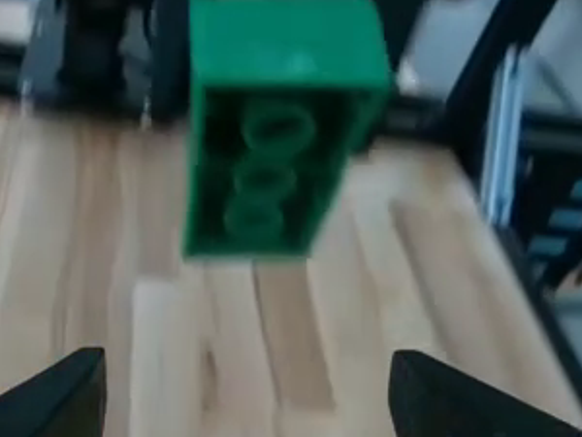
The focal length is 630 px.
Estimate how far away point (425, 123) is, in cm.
61.6
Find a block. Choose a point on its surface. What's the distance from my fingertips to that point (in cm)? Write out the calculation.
Where the fingertips would meet: at (260, 382), depth: about 11.0 cm
Block: at (280, 119), depth: about 11.9 cm
Ahead = object depth - fingertip depth = 11.9 - 11.0 = 0.9 cm
Right of the fingertips: about 0.5 cm
Down from the fingertips: about -4.8 cm
Distance = sqrt(ahead^2 + right^2 + down^2) = sqrt(0.9^2 + 0.5^2 + (-4.8)^2) = 4.9 cm
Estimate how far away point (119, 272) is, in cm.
44.6
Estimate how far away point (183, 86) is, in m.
0.153
